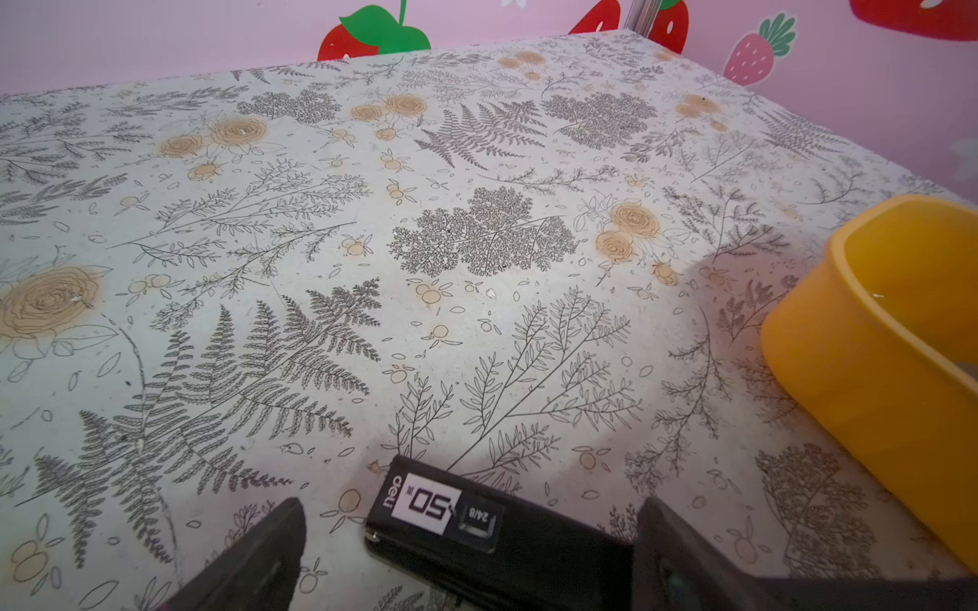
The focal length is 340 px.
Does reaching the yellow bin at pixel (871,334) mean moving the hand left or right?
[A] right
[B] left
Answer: A
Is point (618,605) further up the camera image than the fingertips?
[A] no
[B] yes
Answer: A
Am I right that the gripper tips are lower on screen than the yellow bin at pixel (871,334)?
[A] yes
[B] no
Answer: A
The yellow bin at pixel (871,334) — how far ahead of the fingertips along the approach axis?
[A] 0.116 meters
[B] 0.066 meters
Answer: B
